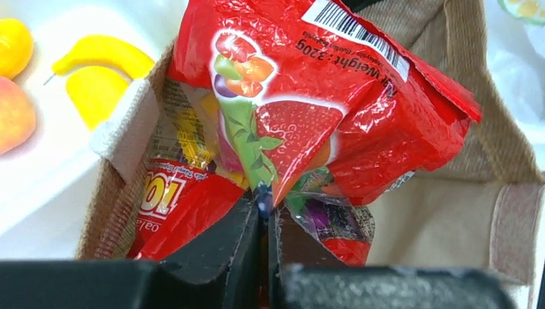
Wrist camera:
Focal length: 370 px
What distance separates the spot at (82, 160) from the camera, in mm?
About 262 mm
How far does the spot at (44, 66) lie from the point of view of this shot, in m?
About 0.439 m
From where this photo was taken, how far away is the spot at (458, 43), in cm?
About 22.4 cm
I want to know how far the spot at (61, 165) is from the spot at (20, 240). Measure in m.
About 0.067 m
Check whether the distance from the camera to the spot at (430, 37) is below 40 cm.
Yes
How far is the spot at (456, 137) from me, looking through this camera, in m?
About 0.137 m
